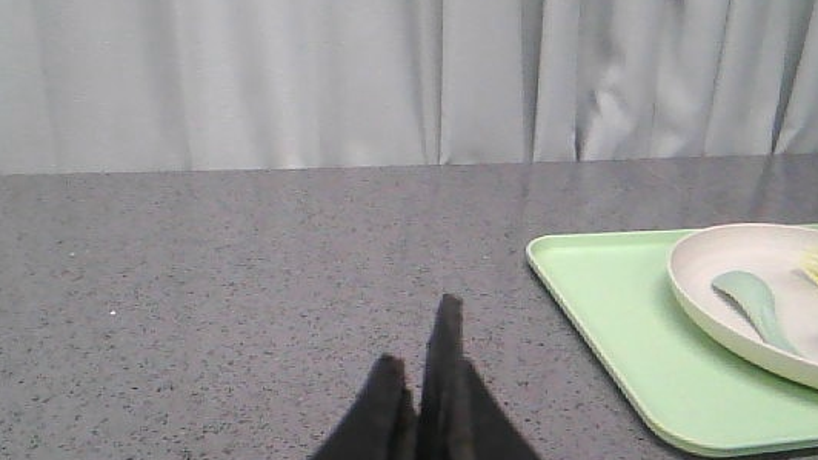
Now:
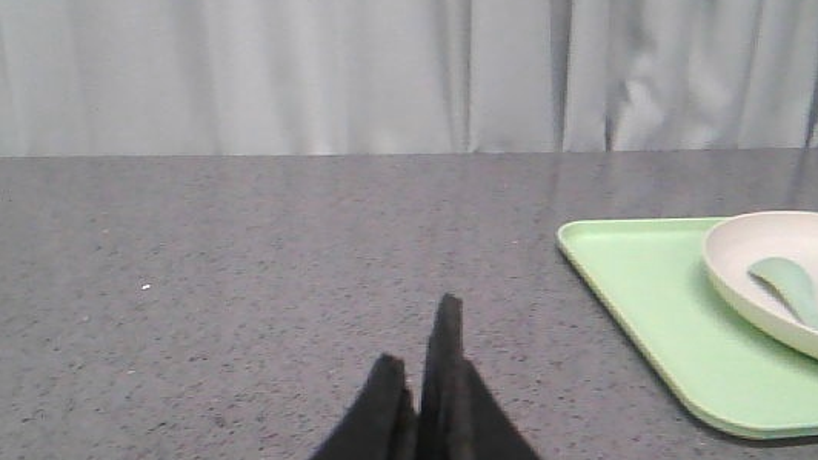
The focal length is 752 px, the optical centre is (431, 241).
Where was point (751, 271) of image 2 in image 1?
[715, 286]
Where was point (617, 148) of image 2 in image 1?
[586, 158]
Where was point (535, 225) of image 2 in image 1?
[505, 239]
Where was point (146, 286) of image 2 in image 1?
[113, 312]
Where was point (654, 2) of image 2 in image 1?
[620, 13]
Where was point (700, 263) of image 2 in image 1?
[665, 278]
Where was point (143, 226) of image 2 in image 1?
[111, 248]
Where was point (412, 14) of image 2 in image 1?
[381, 28]
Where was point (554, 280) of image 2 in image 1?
[522, 297]
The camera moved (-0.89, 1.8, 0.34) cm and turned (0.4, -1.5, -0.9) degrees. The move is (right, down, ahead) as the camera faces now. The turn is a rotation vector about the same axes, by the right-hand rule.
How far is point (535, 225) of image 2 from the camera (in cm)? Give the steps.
Same point in image 1: (505, 239)
Lens distortion: small
Corrected for the turn = (505, 239) rotated by (-0.4, 1.5, 0.9) degrees = (525, 246)
Parallax in y = 246 - 225 = 21 px
Pixels from centre = 246 - 241 = 5 px
Depth = (focal length · move down - pixels from centre · move ahead) / parallax = (752 · 1.8 - 5 · 0.34) / 21 = (1353.6 - 1.7) / 21 = 1351.9 / 21 = 64.4 cm
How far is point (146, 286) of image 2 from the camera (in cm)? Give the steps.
Same point in image 1: (113, 312)
Lens distortion: small
Corrected for the turn = (113, 312) rotated by (-0.4, 1.5, 0.9) degrees = (135, 312)
Parallax in y = 312 - 286 = 26 px
Pixels from centre = 312 - 241 = 71 px
Depth = (focal length · move down - pixels from centre · move ahead) / parallax = (752 · 1.8 - 71 · 0.34) / 26 = (1353.6 - 24.14) / 26 = 1329.46 / 26 = 51.1 cm
